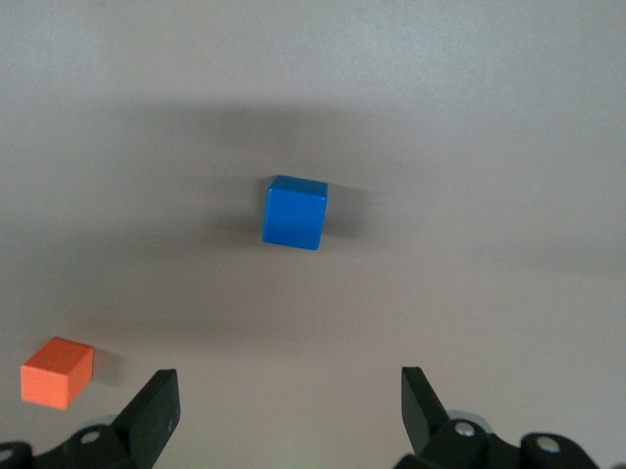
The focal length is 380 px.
[INFO] the orange-red cube located at column 58, row 371 L/R of the fingertips: left
[INFO] the orange-red cube located at column 58, row 371 forward distance from tips along the tool axis: 23 cm
